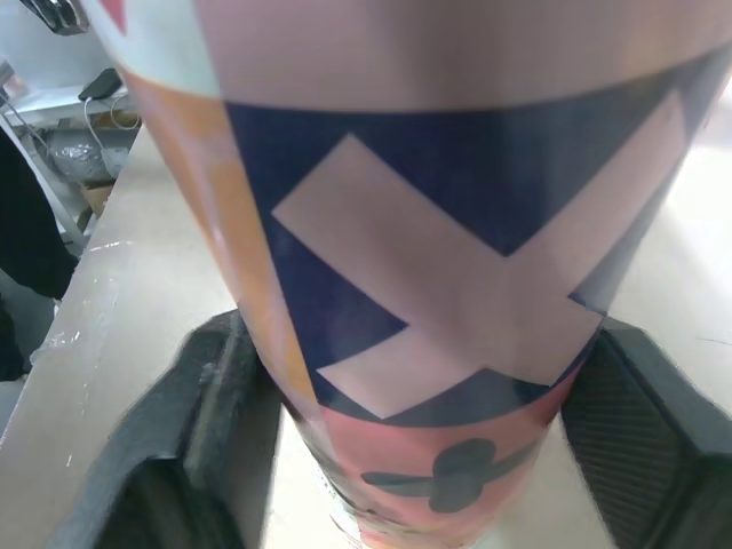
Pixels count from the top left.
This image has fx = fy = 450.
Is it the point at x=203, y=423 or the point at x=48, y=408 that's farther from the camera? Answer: The point at x=48, y=408 sits farther back.
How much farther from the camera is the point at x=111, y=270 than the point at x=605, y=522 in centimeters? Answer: 15.3 cm, approximately.
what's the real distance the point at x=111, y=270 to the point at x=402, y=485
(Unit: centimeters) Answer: ~20.5 cm
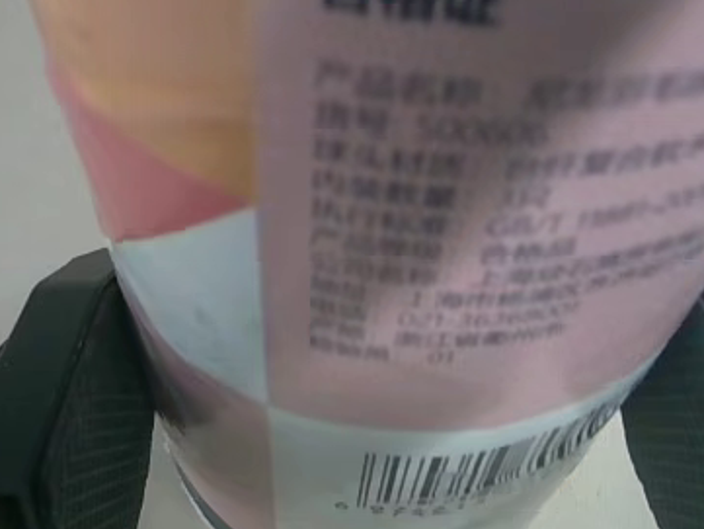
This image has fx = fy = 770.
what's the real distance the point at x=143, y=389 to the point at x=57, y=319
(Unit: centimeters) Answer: ~1.4 cm
